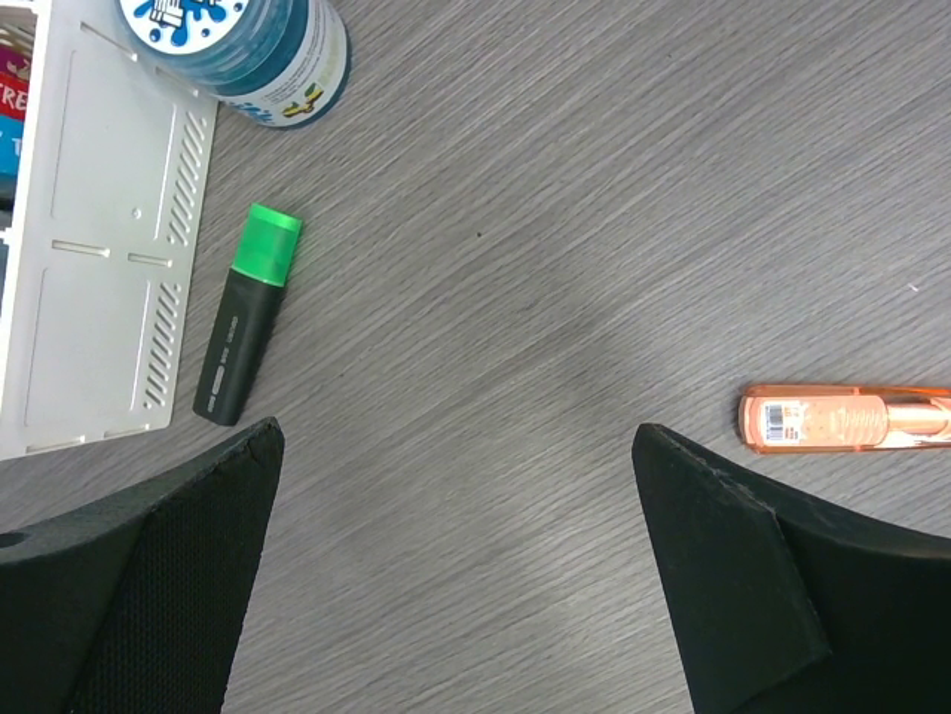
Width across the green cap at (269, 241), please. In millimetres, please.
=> That'd be about 24 millimetres.
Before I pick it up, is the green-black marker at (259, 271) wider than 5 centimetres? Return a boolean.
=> false
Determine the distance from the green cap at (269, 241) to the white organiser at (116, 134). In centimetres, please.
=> Looks like 7 centimetres.
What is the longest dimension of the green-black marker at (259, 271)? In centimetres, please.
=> I'd say 10 centimetres.
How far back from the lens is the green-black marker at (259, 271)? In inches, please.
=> The camera is 10 inches from the green-black marker at (259, 271).
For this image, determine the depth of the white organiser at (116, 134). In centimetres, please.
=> 23 centimetres from the camera.
